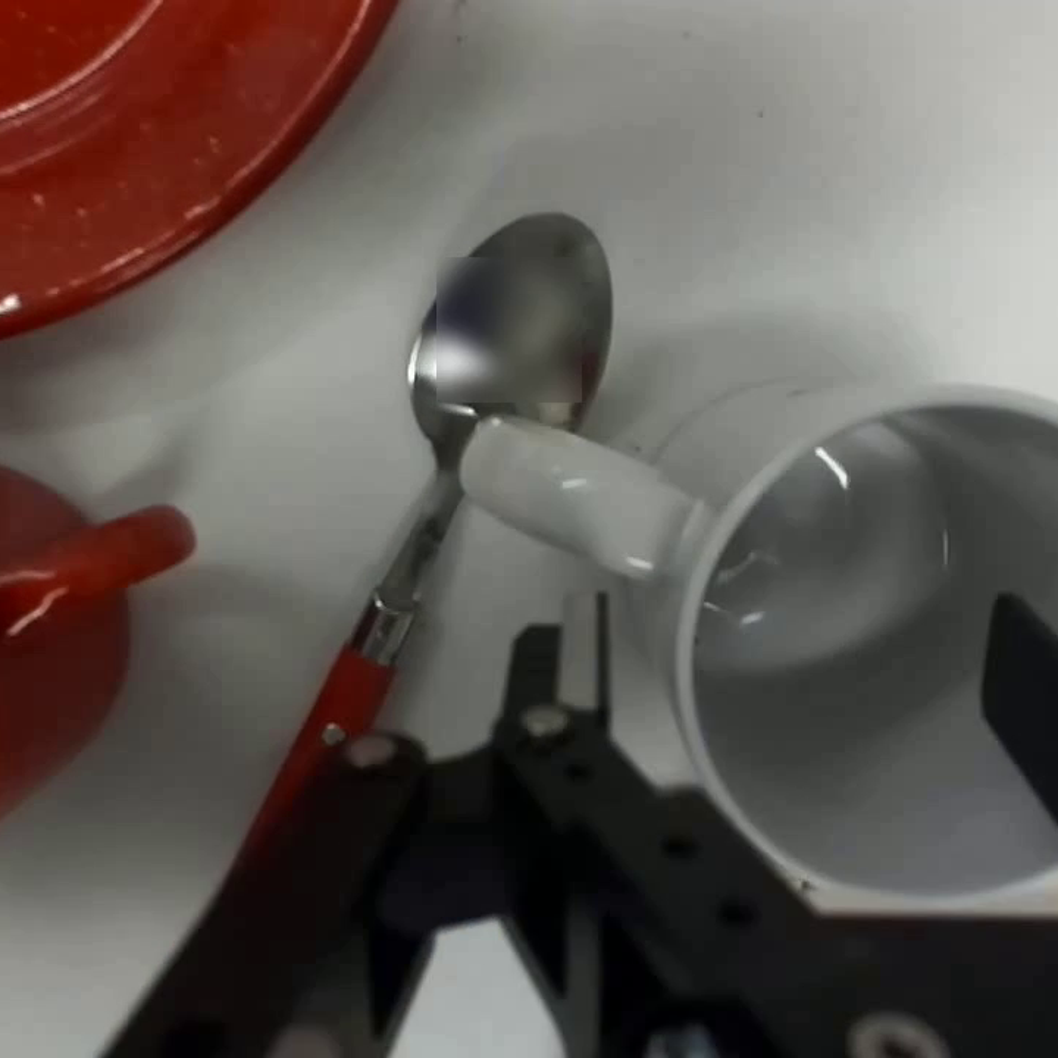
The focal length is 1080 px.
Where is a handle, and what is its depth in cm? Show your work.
Pixel: (569, 490)
Edges: (560, 548), (604, 447)
Size in pixels = √((604 - 560)² + (548 - 447)²) = 110 px
Real size ≈ 1.8 cm
Distance = focal length · real size / size in pixels = 1080 · 1.8 / 110 = 17.7 cm
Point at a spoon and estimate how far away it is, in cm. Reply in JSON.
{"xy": [516, 325], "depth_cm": 22.6}
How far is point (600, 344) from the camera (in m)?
0.231
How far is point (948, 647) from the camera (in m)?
0.237
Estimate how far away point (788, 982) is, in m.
0.078
